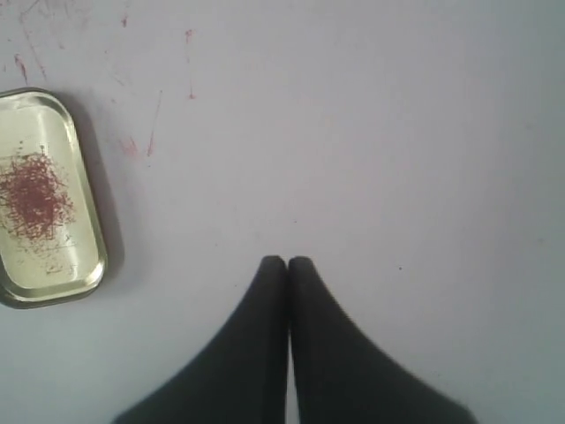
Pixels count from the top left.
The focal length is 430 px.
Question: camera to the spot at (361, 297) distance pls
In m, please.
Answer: about 0.278 m

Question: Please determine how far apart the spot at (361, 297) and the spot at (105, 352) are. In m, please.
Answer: about 0.172 m

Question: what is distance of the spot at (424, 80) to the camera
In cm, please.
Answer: about 26.4 cm

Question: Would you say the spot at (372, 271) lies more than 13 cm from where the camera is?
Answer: yes

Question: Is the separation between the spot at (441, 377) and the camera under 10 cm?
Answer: no

